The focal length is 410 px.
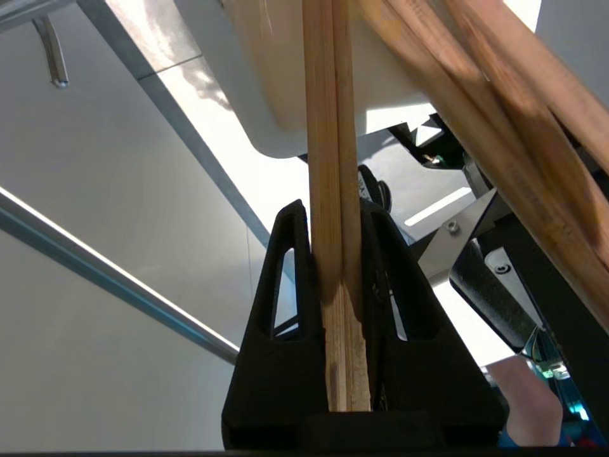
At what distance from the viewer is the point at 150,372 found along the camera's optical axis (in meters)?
0.46

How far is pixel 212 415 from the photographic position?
56.0cm

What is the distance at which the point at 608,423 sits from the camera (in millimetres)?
197

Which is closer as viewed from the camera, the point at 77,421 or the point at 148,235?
the point at 77,421

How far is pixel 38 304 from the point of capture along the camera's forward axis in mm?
350

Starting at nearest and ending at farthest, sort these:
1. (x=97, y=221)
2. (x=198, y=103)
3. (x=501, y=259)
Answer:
(x=501, y=259), (x=97, y=221), (x=198, y=103)

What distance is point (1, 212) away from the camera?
349 mm

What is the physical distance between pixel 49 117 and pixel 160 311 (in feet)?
0.84

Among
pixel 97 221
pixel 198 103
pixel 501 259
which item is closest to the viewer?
pixel 501 259

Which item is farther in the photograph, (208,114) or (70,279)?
(208,114)

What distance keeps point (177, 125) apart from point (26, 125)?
1.251 feet

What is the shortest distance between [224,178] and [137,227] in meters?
0.40

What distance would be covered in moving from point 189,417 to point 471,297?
37.2cm

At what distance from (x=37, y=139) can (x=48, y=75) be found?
10.6 cm

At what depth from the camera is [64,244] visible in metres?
0.40

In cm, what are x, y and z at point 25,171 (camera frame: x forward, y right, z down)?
(38.9, -26.6, -5.5)

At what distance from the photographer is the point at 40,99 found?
443 mm

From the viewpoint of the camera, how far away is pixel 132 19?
64.9 centimetres

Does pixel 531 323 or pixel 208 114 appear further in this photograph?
pixel 208 114

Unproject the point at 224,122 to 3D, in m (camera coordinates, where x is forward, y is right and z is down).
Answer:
(0.816, -0.160, -0.207)

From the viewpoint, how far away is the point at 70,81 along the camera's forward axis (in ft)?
1.66

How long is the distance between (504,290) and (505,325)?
0.04 m

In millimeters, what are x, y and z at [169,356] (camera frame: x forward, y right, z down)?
(506, -169, 159)
